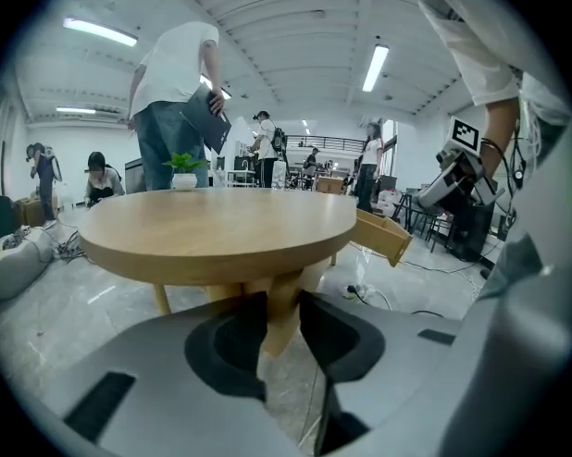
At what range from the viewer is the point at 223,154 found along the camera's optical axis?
4066 mm

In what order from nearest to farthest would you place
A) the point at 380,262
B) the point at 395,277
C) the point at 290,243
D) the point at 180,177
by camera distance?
the point at 290,243, the point at 180,177, the point at 395,277, the point at 380,262

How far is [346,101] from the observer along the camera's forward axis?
2534 millimetres

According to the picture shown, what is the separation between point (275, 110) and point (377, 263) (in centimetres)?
471.0

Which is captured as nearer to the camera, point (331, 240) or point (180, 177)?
point (331, 240)

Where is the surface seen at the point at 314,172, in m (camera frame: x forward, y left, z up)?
(3.981, -0.856, 1.689)

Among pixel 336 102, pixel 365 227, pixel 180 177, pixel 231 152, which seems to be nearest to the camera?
pixel 180 177

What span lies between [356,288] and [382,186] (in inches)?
153.19

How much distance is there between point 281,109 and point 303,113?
66.5 cm

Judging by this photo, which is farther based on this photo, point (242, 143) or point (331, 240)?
point (242, 143)

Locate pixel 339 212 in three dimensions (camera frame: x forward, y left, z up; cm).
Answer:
(19.8, -7.9, 2.4)

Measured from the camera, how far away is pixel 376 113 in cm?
257.2

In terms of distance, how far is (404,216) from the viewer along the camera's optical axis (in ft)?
8.335

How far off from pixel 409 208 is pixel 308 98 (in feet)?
11.531

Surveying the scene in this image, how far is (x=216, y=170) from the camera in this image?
12.251 ft

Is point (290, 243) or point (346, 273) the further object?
point (346, 273)

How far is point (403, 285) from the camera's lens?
0.724 meters

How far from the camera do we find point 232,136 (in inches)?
152.23

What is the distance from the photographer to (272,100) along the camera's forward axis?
9.190 feet

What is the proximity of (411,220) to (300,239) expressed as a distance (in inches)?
116.94

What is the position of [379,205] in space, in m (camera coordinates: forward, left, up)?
(3.127, -2.350, 0.557)

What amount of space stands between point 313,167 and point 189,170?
4.097 m

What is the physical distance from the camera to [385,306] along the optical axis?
0.566 m
